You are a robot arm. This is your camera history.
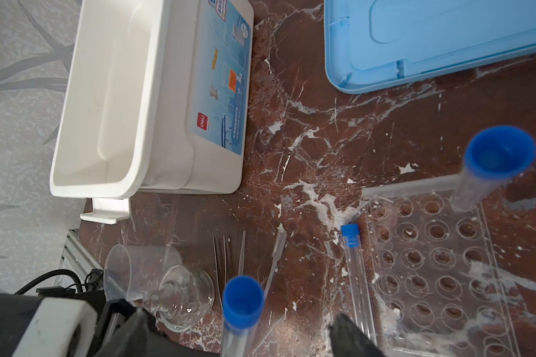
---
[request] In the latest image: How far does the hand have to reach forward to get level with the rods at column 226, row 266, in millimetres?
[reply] 199 millimetres
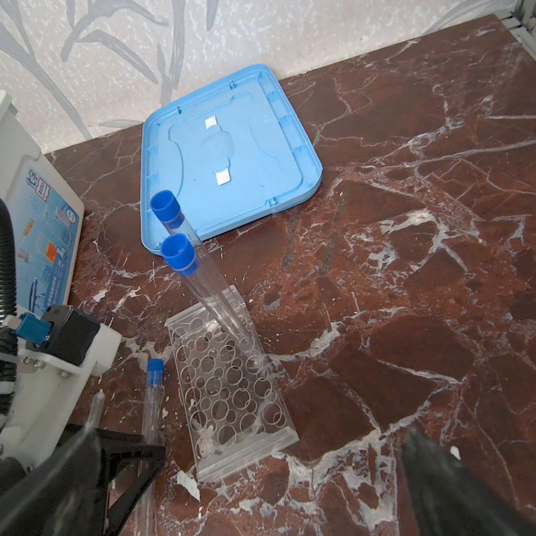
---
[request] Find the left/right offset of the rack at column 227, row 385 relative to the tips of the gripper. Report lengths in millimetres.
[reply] left 15 millimetres
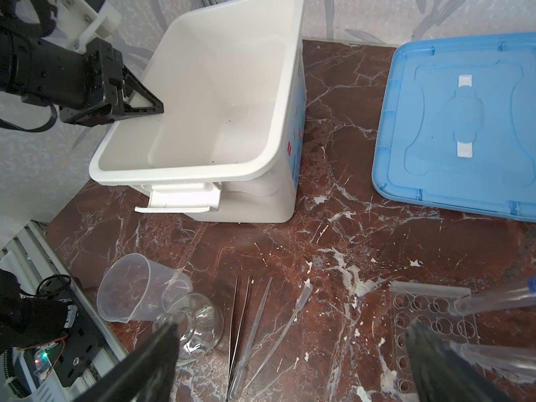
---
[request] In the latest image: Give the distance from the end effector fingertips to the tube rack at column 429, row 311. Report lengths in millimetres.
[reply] 247 millimetres
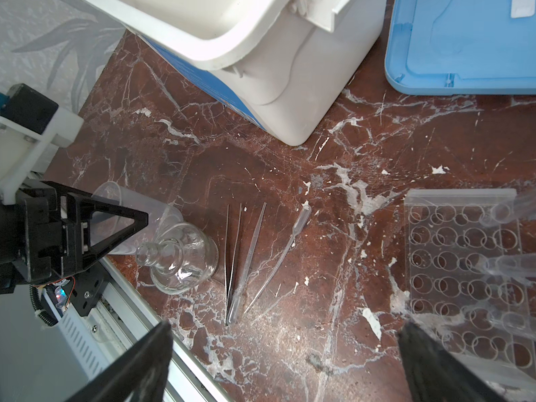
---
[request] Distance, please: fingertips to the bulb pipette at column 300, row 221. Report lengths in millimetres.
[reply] 179 millimetres
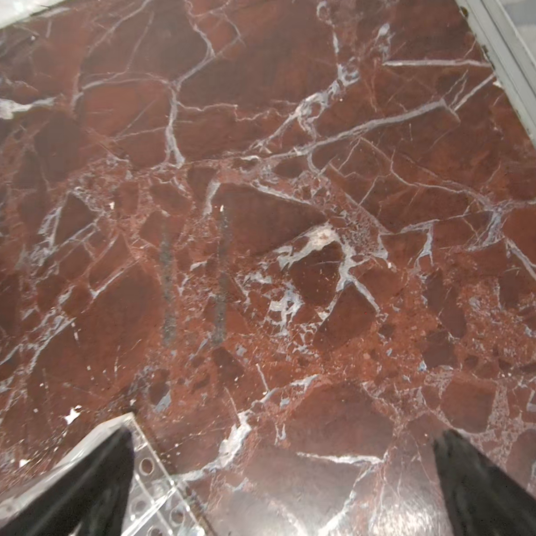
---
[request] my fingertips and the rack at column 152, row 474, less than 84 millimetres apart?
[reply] no
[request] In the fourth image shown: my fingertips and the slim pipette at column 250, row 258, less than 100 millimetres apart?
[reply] no
